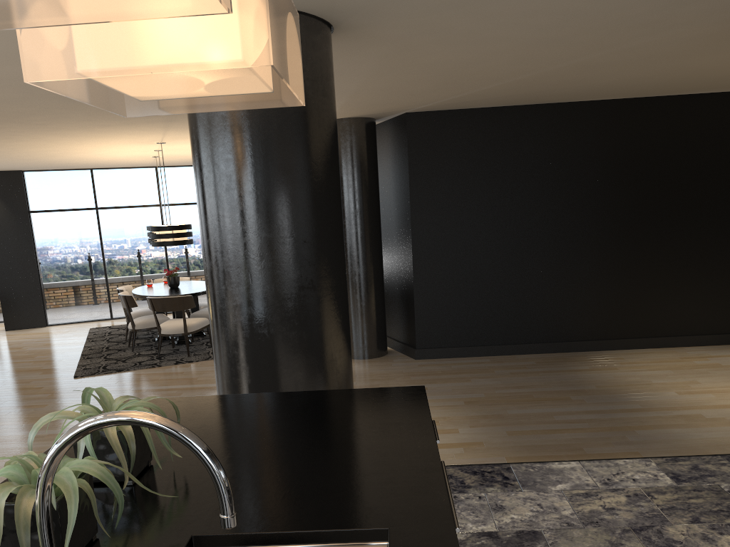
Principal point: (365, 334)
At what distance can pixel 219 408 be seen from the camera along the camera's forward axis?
223cm

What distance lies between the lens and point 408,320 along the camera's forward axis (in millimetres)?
7383

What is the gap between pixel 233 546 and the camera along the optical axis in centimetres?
135

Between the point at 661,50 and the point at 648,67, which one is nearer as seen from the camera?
the point at 661,50

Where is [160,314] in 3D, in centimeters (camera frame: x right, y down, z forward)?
(-290, -27, 894)

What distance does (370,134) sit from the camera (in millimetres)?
7028

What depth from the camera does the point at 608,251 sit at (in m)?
6.97

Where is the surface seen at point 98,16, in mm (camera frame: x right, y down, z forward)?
(-418, -499, 989)

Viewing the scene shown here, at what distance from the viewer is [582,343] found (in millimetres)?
7163

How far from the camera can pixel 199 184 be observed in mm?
3232

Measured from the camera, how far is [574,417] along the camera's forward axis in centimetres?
505

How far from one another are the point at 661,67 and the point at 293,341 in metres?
4.00

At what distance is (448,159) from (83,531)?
20.3 feet

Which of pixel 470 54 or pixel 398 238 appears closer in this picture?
pixel 470 54

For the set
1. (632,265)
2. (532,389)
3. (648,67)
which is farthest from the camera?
(632,265)

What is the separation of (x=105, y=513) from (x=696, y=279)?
7.08m

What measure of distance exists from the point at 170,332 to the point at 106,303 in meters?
4.32

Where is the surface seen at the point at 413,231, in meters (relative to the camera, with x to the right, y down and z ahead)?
(0.54, -1.14, 7.00)

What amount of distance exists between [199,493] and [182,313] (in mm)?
7609

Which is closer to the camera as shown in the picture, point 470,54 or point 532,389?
point 470,54

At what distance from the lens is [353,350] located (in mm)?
7441

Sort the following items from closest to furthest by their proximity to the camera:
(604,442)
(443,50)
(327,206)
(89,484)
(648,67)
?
(89,484)
(327,206)
(443,50)
(604,442)
(648,67)

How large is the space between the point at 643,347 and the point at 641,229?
4.37 feet
